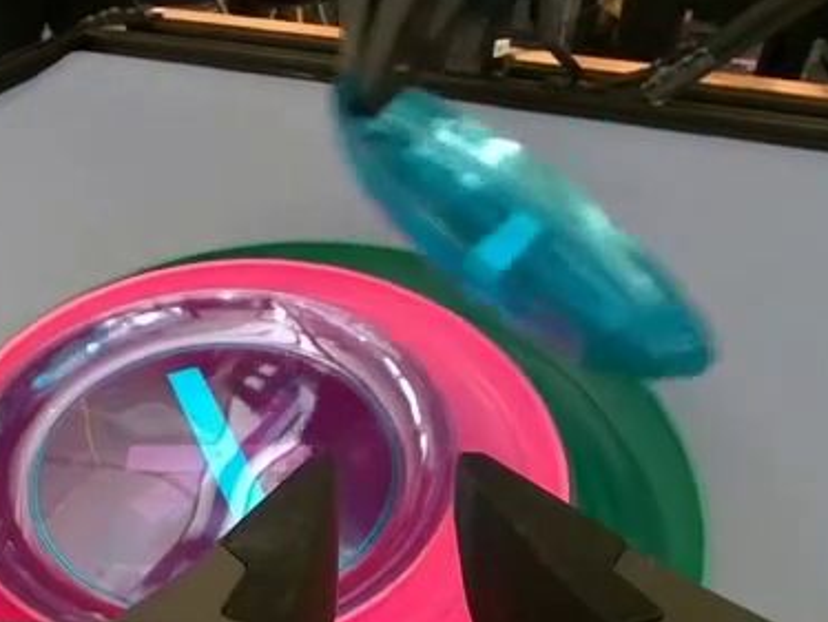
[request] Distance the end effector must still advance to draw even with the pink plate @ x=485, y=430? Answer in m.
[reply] 0.118 m.
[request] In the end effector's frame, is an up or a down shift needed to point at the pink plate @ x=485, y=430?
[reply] Down.
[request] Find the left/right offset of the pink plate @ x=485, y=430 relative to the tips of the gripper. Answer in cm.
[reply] Right 4.2 cm.
